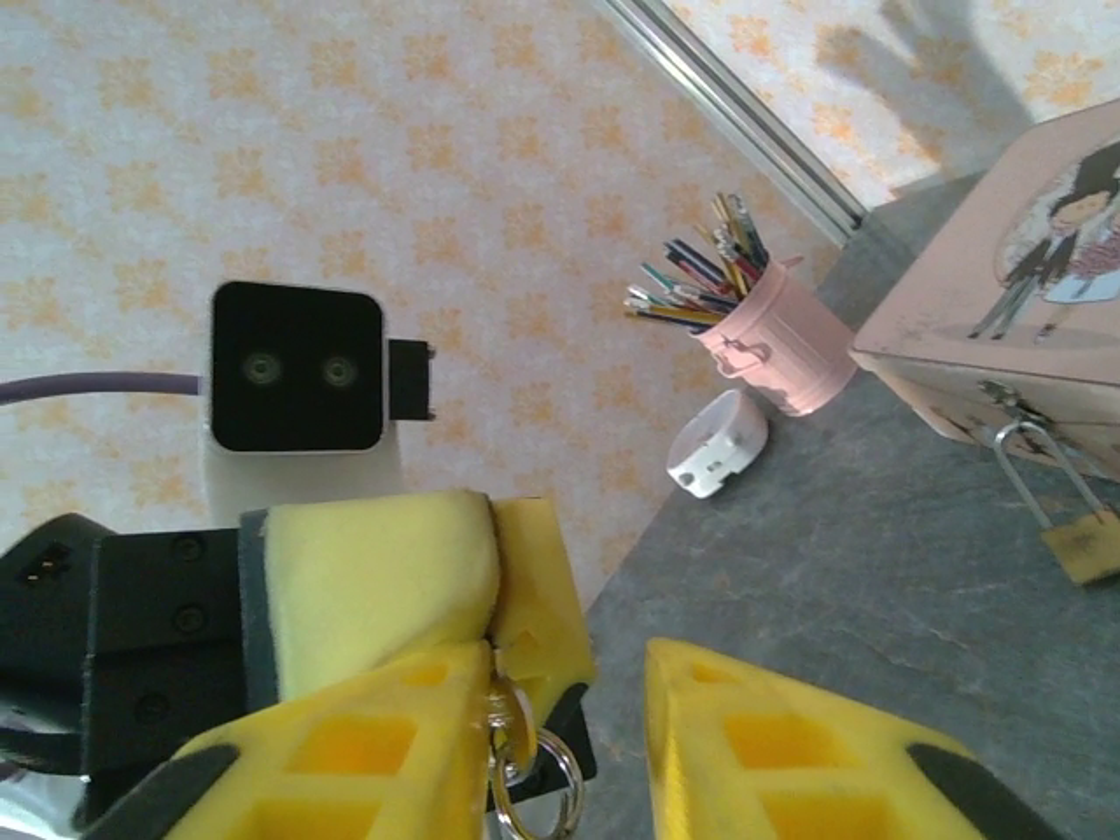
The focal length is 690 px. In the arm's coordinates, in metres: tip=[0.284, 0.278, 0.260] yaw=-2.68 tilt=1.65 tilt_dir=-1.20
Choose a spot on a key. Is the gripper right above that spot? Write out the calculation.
Key: pixel (513, 721)
Going straight down, the gripper lands at: (569, 671)
Error right in the picture ≈ -0.020 m
Error up in the picture ≈ 0.010 m, ignoring height (the point only appears below the landing spot because of the viewpoint)
Picture right, in the arm's axes = (cos(yaw), sin(yaw)) = (cos(-2.68), sin(-2.68)) = (-0.895, -0.445)
Picture up, in the arm's axes = (-sin(yaw), cos(yaw)) = (0.445, -0.895)
Move = error right × picture right + error up × picture up = -0.020 × (-0.895, -0.445) + 0.010 × (0.445, -0.895) = (0.022, 0.000) m
New position = tip + move = (0.284, 0.278) + (0.022, 0.000) = (0.306, 0.278) m
Distance to move = √(0.022² + 0.000²) = 0.022 m
Lined up (within 0.02 m)? 0.022 ≥ 0.02, so no
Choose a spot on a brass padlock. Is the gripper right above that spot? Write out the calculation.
Brass padlock: pixel (1082, 543)
Going straight down, the gripper lands at: (569, 671)
Error right in the picture ≈ 0.082 m
Error up in the picture ≈ 0.183 m
Picture right, in the arm's axes = (cos(yaw), sin(yaw)) = (cos(-2.68), sin(-2.68)) = (-0.895, -0.445)
Picture up, in the arm's axes = (-sin(yaw), cos(yaw)) = (0.445, -0.895)
Move = error right × picture right + error up × picture up = 0.082 × (-0.895, -0.445) + 0.183 × (0.445, -0.895) = (0.008, -0.200) m
New position = tip + move = (0.284, 0.278) + (0.008, -0.200) = (0.292, 0.078) m
Distance to move = √(0.008² + (-0.200)²) = 0.200 m
Lined up (within 0.02 m)? 0.200 ≥ 0.02, so no
